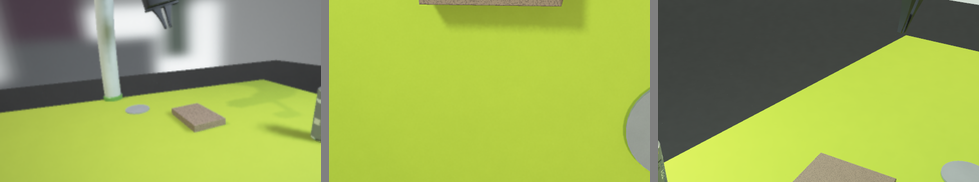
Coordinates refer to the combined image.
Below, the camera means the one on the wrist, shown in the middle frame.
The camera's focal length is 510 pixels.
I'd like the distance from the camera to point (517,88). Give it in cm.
43.9 centimetres

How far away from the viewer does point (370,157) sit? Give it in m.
0.509 metres

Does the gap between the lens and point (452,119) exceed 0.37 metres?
Yes

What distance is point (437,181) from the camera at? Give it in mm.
505 millimetres

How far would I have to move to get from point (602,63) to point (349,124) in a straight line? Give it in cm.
25.0 centimetres

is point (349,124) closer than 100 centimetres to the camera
Yes

